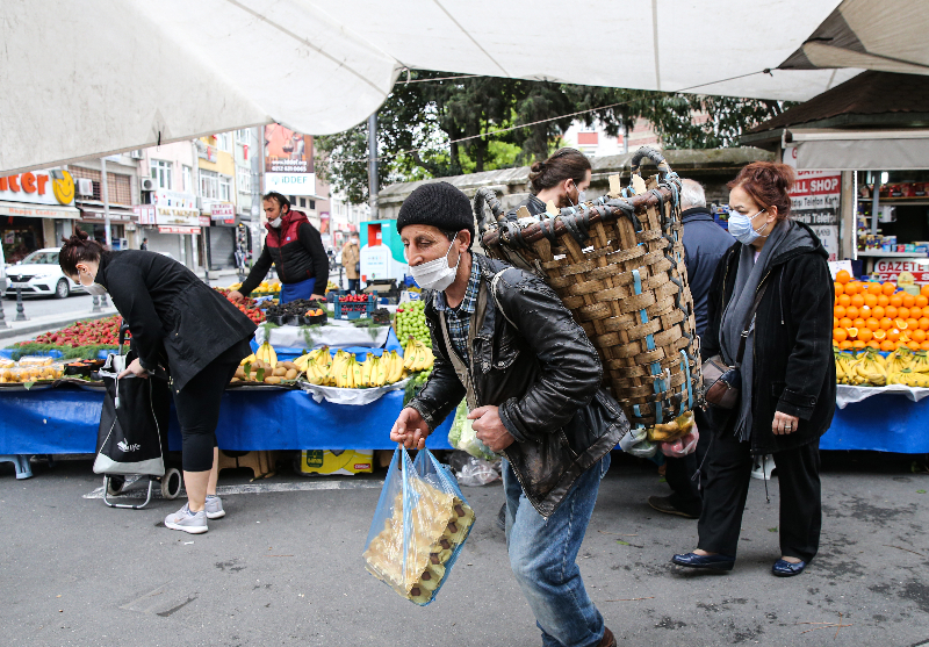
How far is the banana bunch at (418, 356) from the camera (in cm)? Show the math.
Edge pixels: (412, 335), (412, 371)
Actual span ≈ 26.5 cm
Apparent span = 371 - 335 = 36 px
Focal length ≈ 670 px
Depth = focal length × actual span / apparent span = 670 × 26.5 / 36 = 493.2 cm
